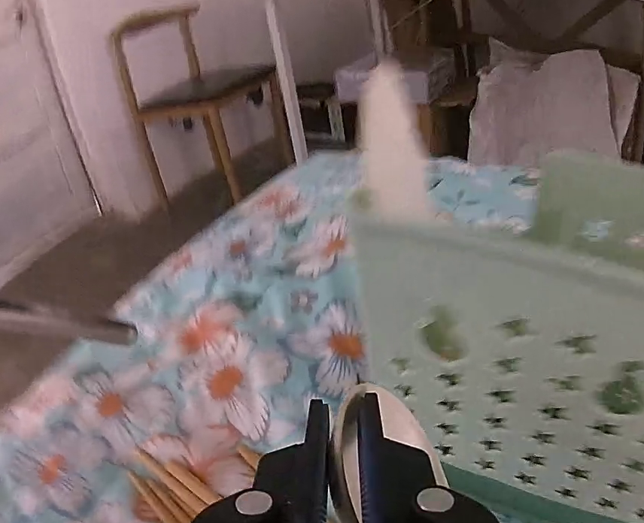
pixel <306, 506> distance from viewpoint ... 0.068 m
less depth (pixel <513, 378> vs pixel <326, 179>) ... pixel <513, 378>
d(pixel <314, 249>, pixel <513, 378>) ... 0.220 m
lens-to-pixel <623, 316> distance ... 0.097 m
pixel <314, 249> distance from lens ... 0.336 m
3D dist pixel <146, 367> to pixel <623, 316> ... 0.253 m
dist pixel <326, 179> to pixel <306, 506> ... 0.401 m
